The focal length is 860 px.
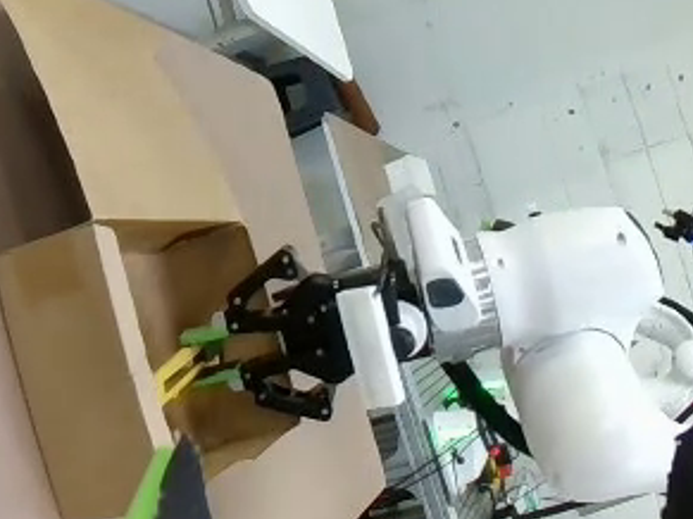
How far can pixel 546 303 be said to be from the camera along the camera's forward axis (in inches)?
23.26

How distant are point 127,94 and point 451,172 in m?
2.79

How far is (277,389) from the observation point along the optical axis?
0.63 metres

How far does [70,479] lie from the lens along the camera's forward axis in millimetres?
525

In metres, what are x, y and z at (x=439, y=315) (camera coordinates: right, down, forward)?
(0.062, 0.038, 0.581)

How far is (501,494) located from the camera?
7.836 feet

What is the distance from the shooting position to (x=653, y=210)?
10.466ft

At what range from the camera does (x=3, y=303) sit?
536 mm

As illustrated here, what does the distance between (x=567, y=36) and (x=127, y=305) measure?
3016 millimetres

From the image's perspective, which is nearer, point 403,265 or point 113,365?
point 113,365

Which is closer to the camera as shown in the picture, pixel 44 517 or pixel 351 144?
pixel 44 517

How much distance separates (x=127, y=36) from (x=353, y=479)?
0.61 meters

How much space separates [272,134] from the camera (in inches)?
44.74

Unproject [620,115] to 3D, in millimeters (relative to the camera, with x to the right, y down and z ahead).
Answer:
(1061, -551, 3196)

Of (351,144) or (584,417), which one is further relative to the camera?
(351,144)

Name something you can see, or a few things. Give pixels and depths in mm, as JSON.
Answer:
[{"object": "box", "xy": [77, 346], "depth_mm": 520}]

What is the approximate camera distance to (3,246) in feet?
1.81

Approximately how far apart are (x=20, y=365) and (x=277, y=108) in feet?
2.37
